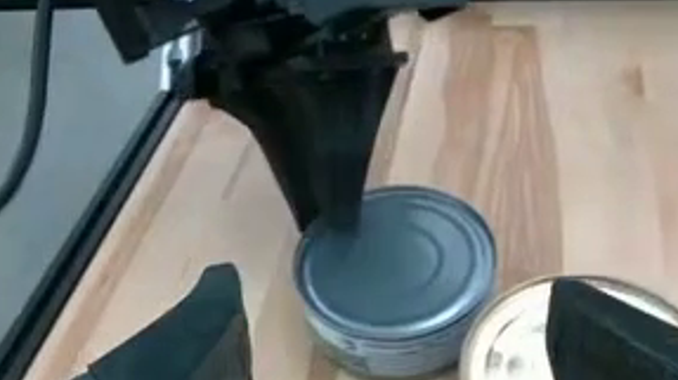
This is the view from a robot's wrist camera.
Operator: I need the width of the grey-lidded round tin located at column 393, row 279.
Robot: 3.1 inches
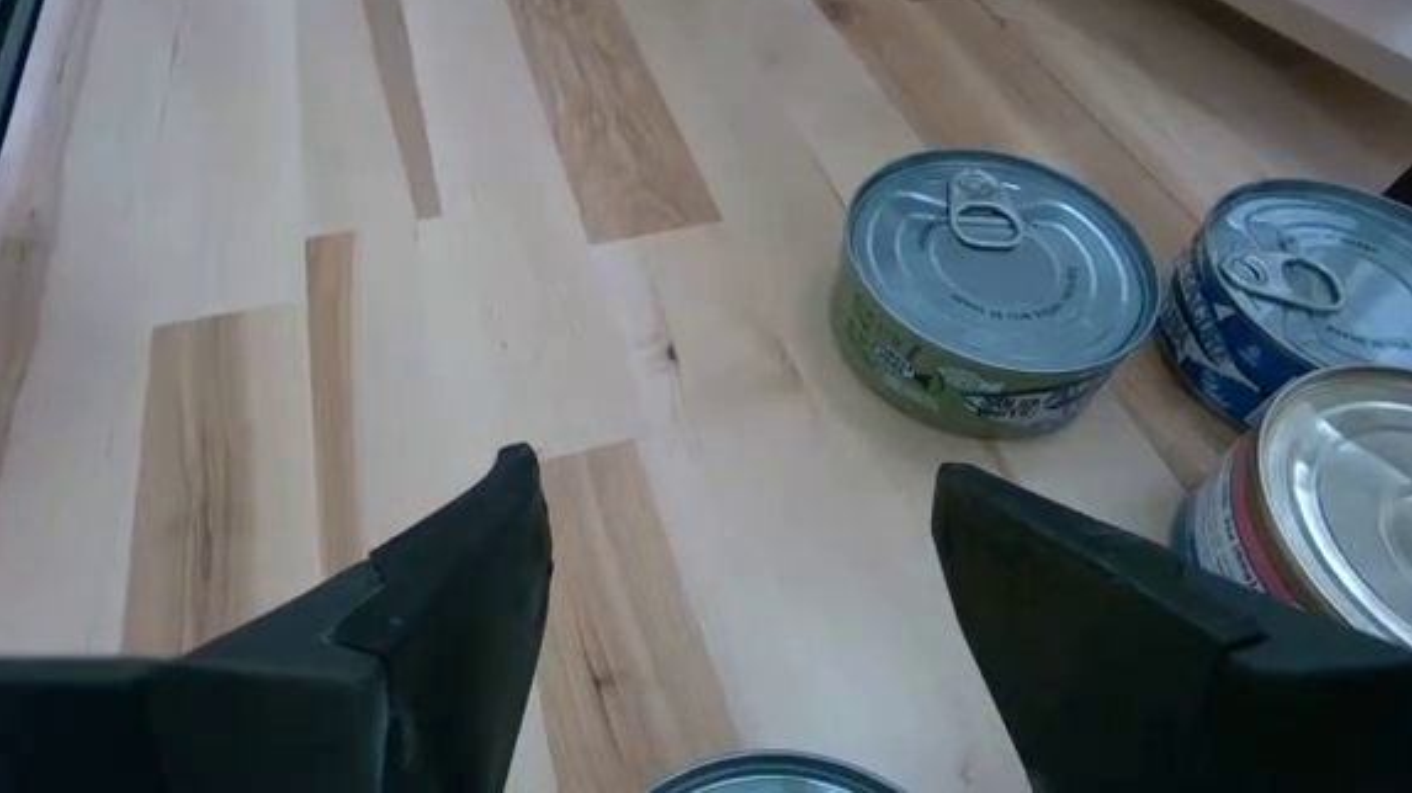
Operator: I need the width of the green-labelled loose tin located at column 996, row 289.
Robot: 3.2 inches
